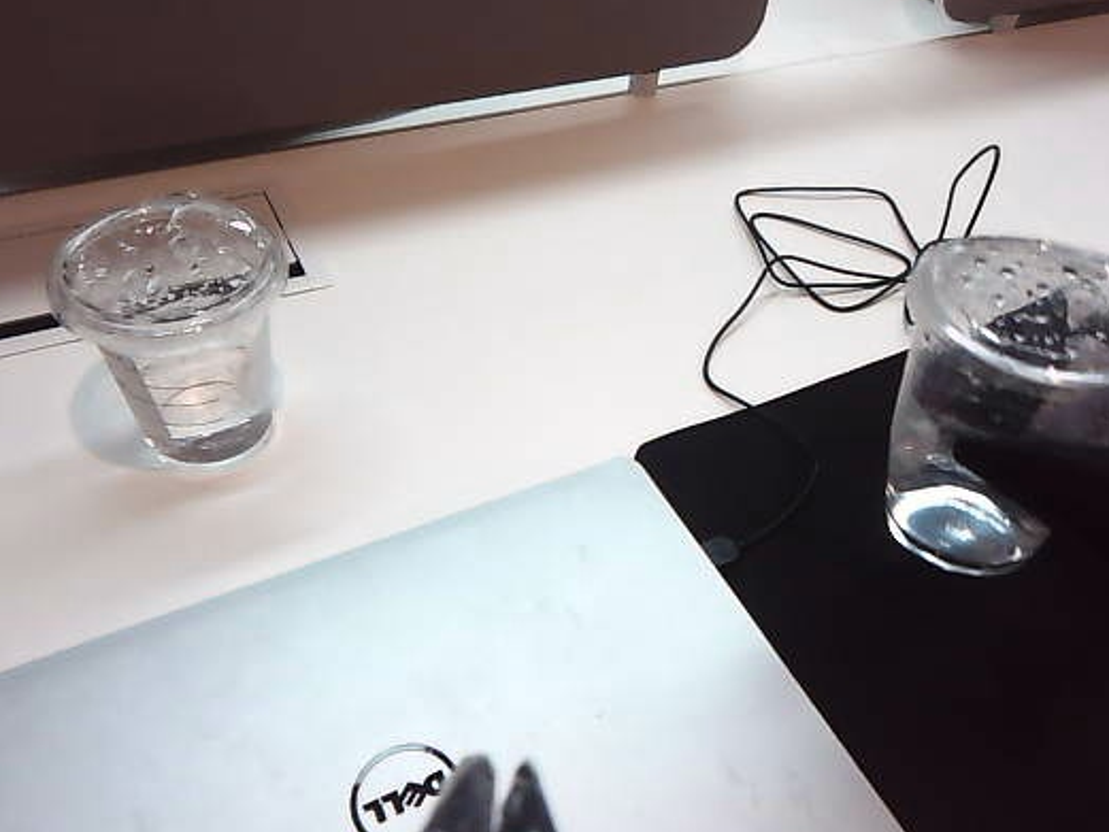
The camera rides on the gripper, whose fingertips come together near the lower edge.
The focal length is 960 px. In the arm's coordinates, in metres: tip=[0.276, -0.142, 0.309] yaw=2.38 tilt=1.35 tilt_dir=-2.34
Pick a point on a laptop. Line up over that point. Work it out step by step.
Laptop: pixel (243, 754)
Spot straight below the gripper: below the image
Offset right in the image ≈ -0.109 m
Offset up in the image ≈ 0.139 m
Image right, in the arm's axes = (cos(yaw), sin(yaw)) = (cos(2.38), sin(2.38)) = (-0.724, 0.690)
Image up, in the arm's axes = (-sin(yaw), cos(yaw)) = (-0.690, -0.724)
Move = offset right * image right + offset up * image up = -0.109 * (-0.724, 0.690) + 0.139 * (-0.690, -0.724) = (-0.017, -0.176) m
New position = tip + move = (0.276, -0.142) + (-0.017, -0.176) = (0.259, -0.318) m
Length of the move = sqrt((-0.017)^2 + (-0.176)^2) = 0.177 m
Lined up before the move (within 0.02 m)? 0.177 >= 0.02, so no
